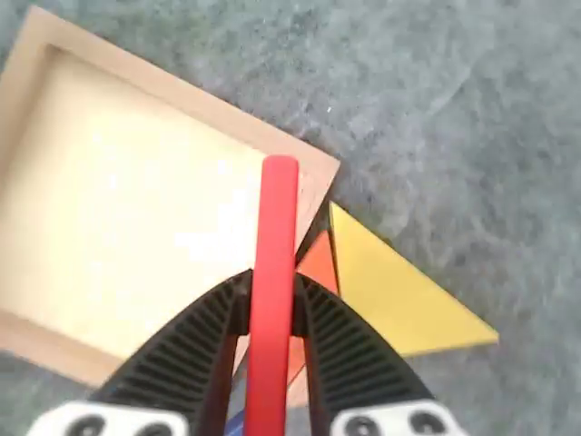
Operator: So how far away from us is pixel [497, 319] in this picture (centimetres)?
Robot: ~19.0 centimetres
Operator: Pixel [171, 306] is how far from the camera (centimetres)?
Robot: ~17.0 centimetres
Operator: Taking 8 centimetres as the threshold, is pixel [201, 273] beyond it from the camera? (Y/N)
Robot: Y
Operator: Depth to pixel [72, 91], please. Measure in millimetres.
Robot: ~159 millimetres
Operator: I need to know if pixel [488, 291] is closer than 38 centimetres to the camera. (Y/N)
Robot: Y
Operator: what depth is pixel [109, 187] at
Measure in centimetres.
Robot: ~16.4 centimetres
